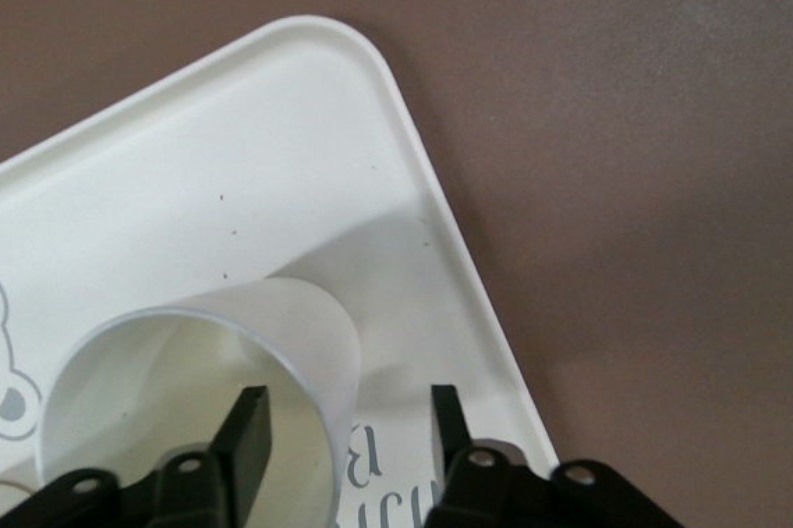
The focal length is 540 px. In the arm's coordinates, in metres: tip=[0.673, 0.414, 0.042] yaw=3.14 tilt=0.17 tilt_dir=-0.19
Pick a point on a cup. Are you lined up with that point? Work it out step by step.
Cup: at (147, 387)
Going straight down, the gripper lands at: (351, 405)
Offset right in the picture ~ -0.061 m
Offset up in the picture ~ 0.008 m
Picture right, in the arm's axes = (cos(yaw), sin(yaw)) = (cos(3.14), sin(3.14)) = (-1.000, 0.002)
Picture up, in the arm's axes = (-sin(yaw), cos(yaw)) = (-0.002, -1.000)
Move = offset right * picture right + offset up * picture up = -0.061 * (-1.000, 0.002) + 0.008 * (-0.002, -1.000) = (0.061, -0.008) m
Target = tip + move = (0.673, 0.414) + (0.061, -0.008) = (0.734, 0.406) m
Length of the move = sqrt(0.061**2 + (-0.008)**2) = 0.062 m
Lined up (within 0.02 m)? 0.062 >= 0.02, so no
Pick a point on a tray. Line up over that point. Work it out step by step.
Tray: at (273, 158)
Going straight down, the gripper lands at: (351, 405)
Offset right in the picture ~ -0.036 m
Offset up in the picture ~ 0.078 m
Picture right, in the arm's axes = (cos(yaw), sin(yaw)) = (cos(3.14), sin(3.14)) = (-1.000, 0.002)
Picture up, in the arm's axes = (-sin(yaw), cos(yaw)) = (-0.002, -1.000)
Move = offset right * picture right + offset up * picture up = -0.036 * (-1.000, 0.002) + 0.078 * (-0.002, -1.000) = (0.036, -0.078) m
Target = tip + move = (0.673, 0.414) + (0.036, -0.078) = (0.709, 0.336) m
Length of the move = sqrt(0.036**2 + (-0.078)**2) = 0.086 m
Already lined up (within 0.02 m)? 0.086 >= 0.02, so no
